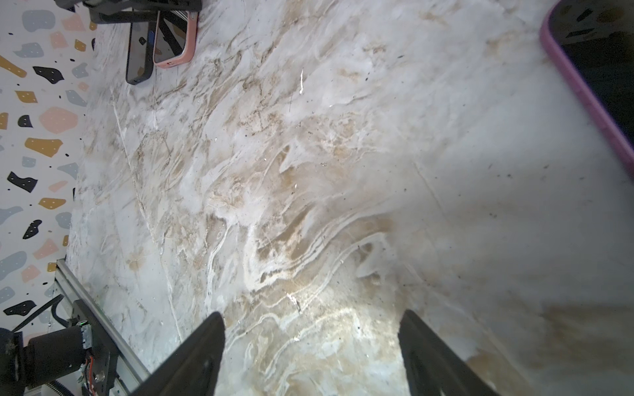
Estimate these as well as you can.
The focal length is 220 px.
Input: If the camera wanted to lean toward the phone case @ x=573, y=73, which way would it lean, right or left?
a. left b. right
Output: b. right
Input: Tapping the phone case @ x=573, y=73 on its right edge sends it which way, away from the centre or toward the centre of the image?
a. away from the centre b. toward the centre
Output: b. toward the centre
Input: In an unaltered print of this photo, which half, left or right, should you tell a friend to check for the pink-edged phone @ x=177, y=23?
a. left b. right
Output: a. left
